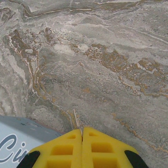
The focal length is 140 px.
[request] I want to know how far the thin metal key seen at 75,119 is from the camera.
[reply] 6.8 inches.
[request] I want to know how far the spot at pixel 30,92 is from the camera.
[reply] 7.9 inches.
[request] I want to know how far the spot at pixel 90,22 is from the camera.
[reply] 8.3 inches.
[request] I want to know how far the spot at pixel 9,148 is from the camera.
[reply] 4.0 inches.
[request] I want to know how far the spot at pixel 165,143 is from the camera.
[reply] 5.7 inches.
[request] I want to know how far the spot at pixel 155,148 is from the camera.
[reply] 5.7 inches.
